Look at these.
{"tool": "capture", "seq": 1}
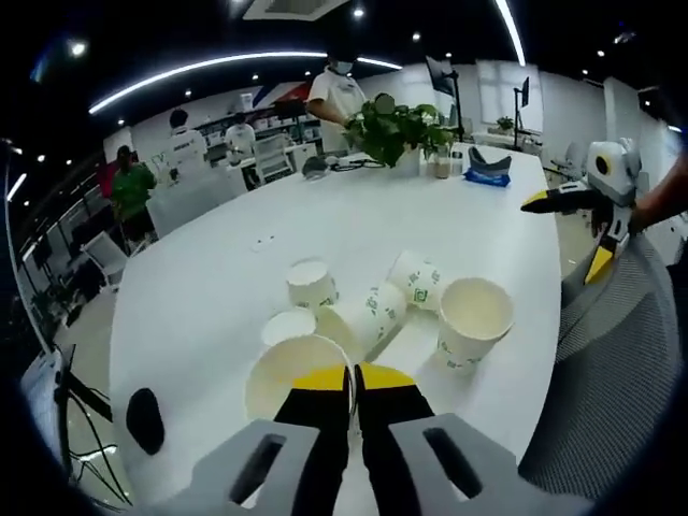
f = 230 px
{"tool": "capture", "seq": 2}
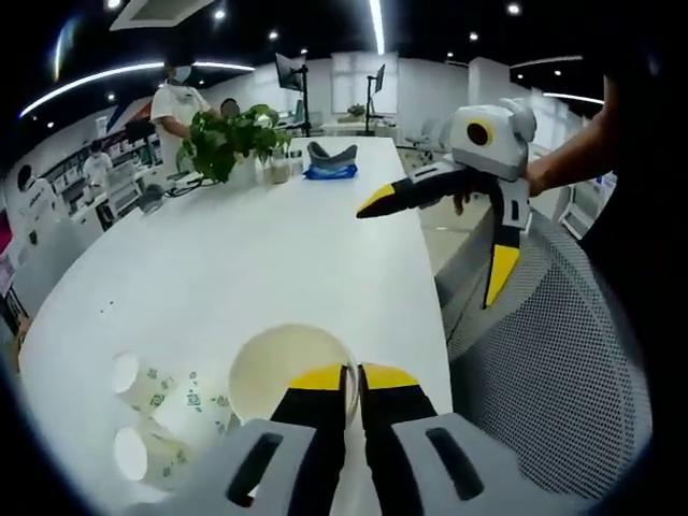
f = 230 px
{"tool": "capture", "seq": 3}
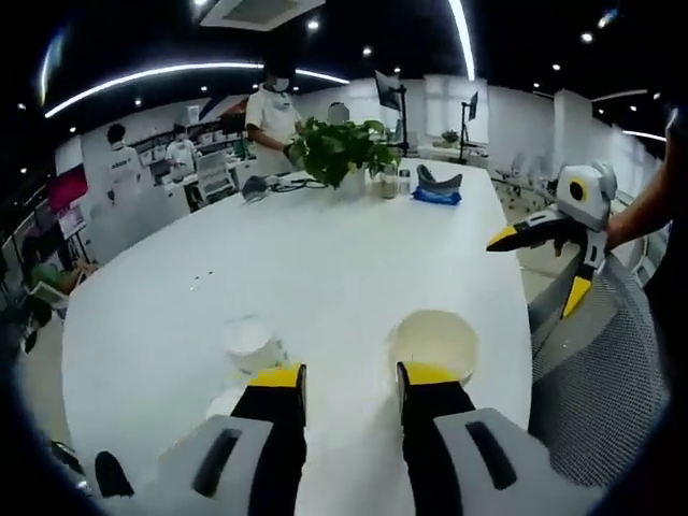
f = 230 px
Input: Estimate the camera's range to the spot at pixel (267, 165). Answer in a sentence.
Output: The estimated depth of the spot at pixel (267, 165) from the camera is 57.3 inches.
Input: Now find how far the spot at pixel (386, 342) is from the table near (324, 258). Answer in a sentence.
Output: A straight line from the table near (324, 258) to the spot at pixel (386, 342) would be 9.3 inches long.
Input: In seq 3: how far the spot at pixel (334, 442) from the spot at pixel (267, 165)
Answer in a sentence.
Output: Between the spot at pixel (334, 442) and the spot at pixel (267, 165), the distance is 64.6 inches.
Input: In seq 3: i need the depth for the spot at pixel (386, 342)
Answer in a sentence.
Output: The distance between the lens and the spot at pixel (386, 342) is 11.1 inches.
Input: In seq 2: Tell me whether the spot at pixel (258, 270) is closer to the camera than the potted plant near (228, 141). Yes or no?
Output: yes
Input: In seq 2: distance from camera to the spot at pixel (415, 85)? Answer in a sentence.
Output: Looking through the camera, the spot at pixel (415, 85) is about 157.0 inches away.
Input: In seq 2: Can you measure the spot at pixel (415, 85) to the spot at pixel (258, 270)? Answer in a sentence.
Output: The actual distance between the spot at pixel (415, 85) and the spot at pixel (258, 270) is close to 222.6 inches.
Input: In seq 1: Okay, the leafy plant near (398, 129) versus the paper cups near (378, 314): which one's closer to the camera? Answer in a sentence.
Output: Between the leafy plant near (398, 129) and the paper cups near (378, 314), the one more in the foreground is the paper cups.
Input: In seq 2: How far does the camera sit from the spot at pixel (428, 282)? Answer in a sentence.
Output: Along the camera's viewing axis, the spot at pixel (428, 282) is 13.1 inches out.
